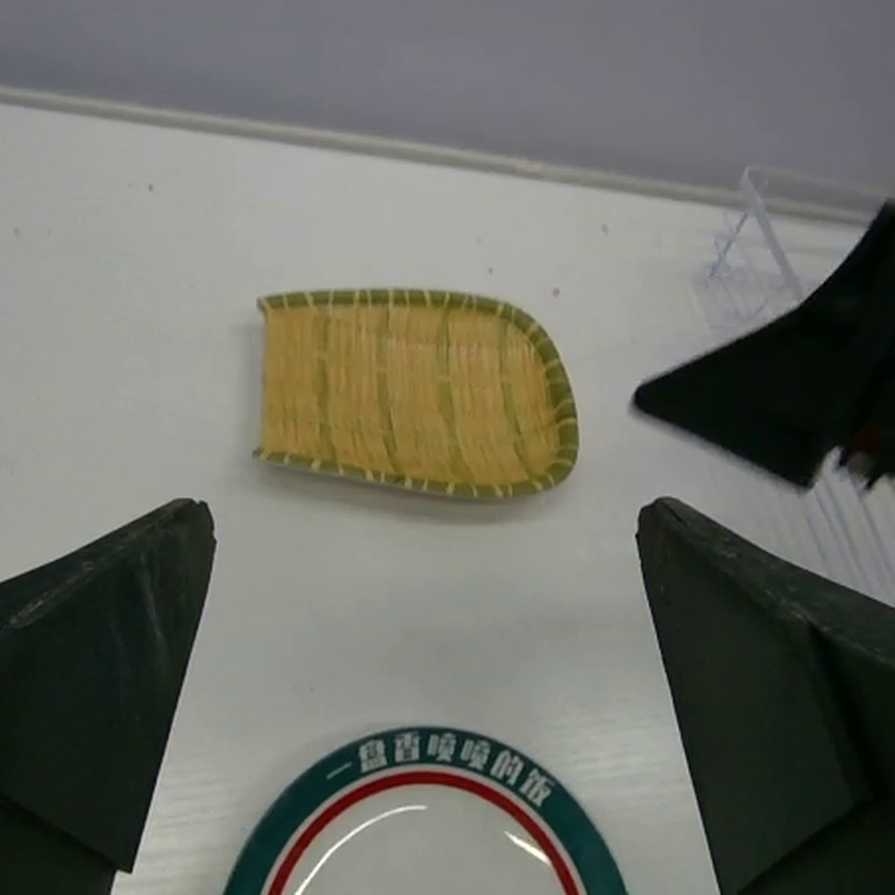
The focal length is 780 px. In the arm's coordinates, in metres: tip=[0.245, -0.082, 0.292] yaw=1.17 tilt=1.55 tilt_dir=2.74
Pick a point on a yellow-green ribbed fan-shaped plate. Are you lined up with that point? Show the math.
Yellow-green ribbed fan-shaped plate: pixel (421, 389)
Where the gripper would land if lowered vertically: (283, 810)
Offset right in the picture ≈ 0.059 m
Offset up in the picture ≈ 0.268 m
Picture right, in the arm's axes = (cos(yaw), sin(yaw)) = (cos(1.17), sin(1.17)) = (0.390, 0.921)
Picture up, in the arm's axes = (-sin(yaw), cos(yaw)) = (-0.921, 0.390)
Move = offset right * picture right + offset up * picture up = 0.059 * (0.390, 0.921) + 0.268 * (-0.921, 0.390) = (-0.224, 0.159) m
Goal = tip + move = (0.245, -0.082) + (-0.224, 0.159) = (0.021, 0.077) m
Distance to move = sqrt((-0.224)^2 + 0.159^2) = 0.275 m
Lined up (within 0.02 m)? 0.275 >= 0.02, so no
